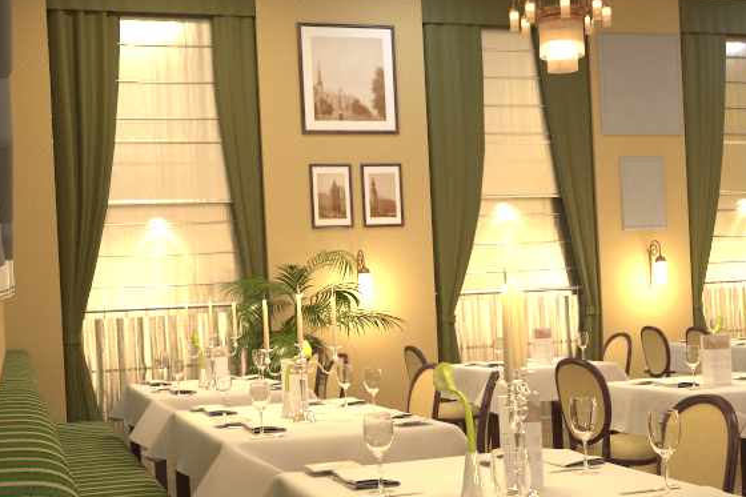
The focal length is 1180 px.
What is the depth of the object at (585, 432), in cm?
358.7
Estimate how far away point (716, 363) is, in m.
6.434
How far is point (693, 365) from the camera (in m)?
6.289
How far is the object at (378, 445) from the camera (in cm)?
341.7
